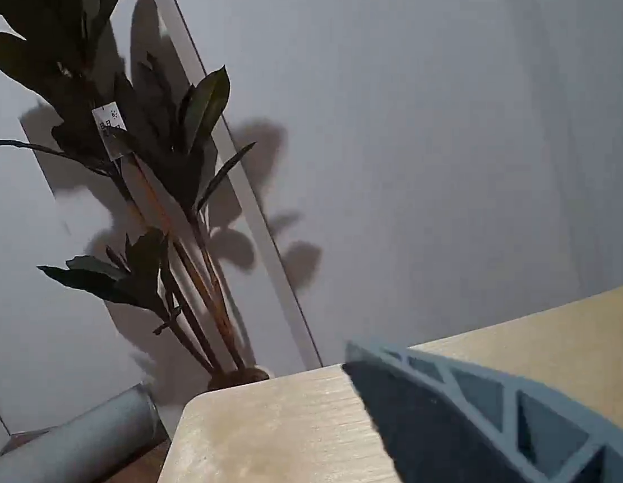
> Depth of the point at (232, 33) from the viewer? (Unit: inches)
56.8 in or so.
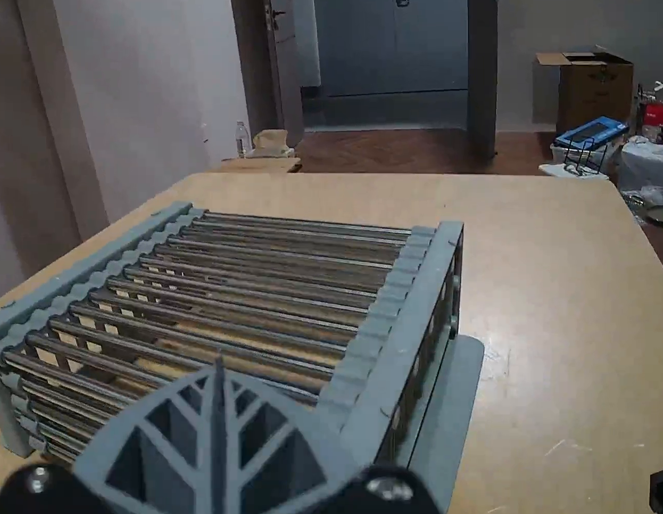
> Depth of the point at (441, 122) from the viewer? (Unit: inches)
189.4 in or so.
